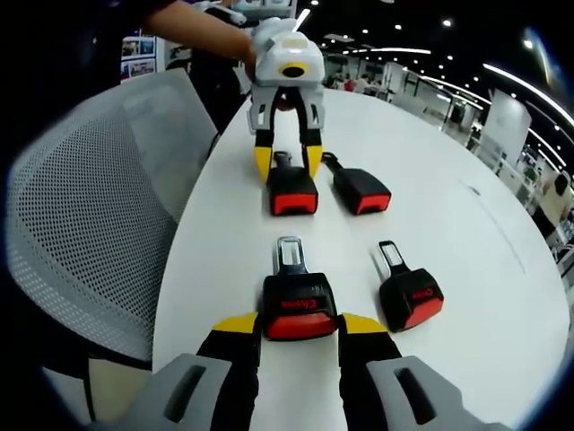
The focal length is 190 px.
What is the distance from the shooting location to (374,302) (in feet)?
0.47

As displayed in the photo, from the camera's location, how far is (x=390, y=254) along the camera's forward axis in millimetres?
167

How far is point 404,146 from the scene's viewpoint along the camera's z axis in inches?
16.83

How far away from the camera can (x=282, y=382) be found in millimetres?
97

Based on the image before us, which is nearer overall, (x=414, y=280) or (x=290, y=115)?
(x=414, y=280)

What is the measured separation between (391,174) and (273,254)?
25.8 centimetres

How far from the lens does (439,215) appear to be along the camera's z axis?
0.767 ft

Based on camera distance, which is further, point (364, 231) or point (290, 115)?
point (290, 115)

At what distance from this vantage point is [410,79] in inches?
141.25

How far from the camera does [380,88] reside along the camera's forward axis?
383.3cm

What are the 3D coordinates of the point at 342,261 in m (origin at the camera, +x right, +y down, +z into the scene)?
(0.047, 0.038, 0.173)

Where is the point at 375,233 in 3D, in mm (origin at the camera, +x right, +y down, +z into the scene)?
(93, 12, 201)

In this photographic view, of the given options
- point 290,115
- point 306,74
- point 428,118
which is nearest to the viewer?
point 306,74

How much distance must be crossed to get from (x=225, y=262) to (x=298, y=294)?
8.1 centimetres

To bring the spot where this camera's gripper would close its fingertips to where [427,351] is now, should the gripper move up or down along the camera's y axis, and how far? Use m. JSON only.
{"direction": "down", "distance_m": 0.052}

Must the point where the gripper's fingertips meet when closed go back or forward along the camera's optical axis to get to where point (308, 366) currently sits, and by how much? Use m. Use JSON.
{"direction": "back", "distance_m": 0.018}

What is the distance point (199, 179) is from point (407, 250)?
29.5 cm

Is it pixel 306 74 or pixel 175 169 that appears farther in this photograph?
pixel 175 169

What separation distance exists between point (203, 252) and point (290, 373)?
0.438 ft

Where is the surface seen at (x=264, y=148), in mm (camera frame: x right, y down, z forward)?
(-34, -88, 215)

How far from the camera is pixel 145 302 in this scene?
0.14 m

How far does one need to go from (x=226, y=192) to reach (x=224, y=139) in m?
0.20

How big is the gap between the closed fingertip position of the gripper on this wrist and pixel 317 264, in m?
0.05

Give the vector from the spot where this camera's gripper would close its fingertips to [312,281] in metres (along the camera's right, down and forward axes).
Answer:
(0.010, -0.021, 0.001)

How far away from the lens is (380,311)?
0.14 metres

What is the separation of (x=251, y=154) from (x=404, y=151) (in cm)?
37.1

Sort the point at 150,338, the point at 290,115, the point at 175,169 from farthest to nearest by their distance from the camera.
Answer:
1. the point at 290,115
2. the point at 175,169
3. the point at 150,338
